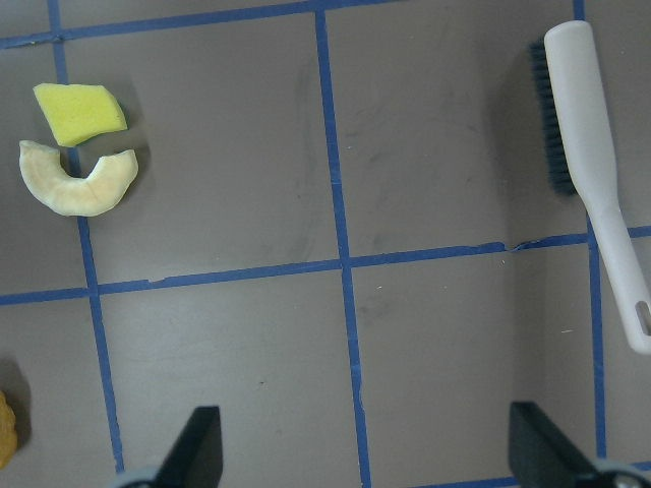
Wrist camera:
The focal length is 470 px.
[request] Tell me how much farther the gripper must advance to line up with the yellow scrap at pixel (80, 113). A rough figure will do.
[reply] around 271 mm
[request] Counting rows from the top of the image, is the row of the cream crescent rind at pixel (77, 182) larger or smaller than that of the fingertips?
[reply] smaller
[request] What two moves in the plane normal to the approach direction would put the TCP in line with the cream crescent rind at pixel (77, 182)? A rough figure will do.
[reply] left: 239 mm, up: 89 mm
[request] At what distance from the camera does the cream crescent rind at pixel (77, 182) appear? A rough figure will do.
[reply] around 424 mm
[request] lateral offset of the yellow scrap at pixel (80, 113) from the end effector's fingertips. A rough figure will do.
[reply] left: 231 mm
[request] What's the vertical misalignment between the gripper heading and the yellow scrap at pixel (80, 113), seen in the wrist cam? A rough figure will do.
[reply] up: 150 mm
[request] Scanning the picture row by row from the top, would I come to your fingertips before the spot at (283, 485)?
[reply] yes
